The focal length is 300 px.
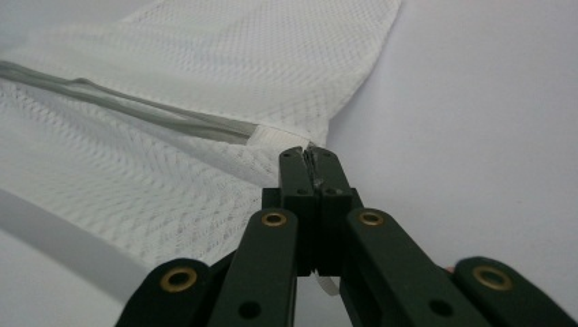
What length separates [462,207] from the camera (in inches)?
5.84

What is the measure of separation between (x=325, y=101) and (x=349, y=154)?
4.9cm

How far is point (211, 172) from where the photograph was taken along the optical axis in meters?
0.170

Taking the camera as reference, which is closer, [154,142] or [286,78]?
[154,142]

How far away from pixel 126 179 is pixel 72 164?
46 millimetres

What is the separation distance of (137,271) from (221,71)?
17.6 centimetres

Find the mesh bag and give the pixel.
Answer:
[205, 102]

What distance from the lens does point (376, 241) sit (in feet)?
0.213

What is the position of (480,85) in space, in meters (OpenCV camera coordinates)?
(0.138, -0.056, 0.211)

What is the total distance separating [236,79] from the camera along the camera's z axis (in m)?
0.242

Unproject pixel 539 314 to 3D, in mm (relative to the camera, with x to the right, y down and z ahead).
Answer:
(41, 25, 48)

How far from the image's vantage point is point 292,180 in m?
0.088

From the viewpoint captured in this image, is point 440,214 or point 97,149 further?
point 97,149

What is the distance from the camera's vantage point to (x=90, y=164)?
0.194m

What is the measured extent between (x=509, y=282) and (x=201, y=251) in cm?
10.8

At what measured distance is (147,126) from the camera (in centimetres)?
20.2

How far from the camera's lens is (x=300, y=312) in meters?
0.121

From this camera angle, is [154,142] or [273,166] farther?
[154,142]
